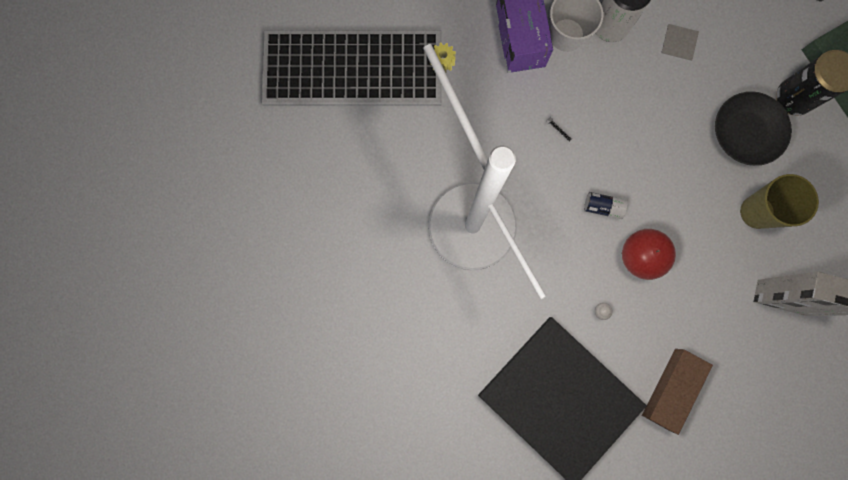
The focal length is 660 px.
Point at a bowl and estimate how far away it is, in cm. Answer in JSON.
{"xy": [753, 128], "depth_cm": 110.6}
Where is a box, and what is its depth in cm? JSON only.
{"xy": [677, 390], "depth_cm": 101.6}
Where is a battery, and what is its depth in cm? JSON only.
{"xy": [605, 205], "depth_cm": 106.2}
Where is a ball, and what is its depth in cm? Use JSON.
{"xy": [603, 311], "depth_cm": 104.6}
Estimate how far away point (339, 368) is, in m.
1.064
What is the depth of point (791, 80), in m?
1.068
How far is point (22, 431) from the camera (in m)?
1.055
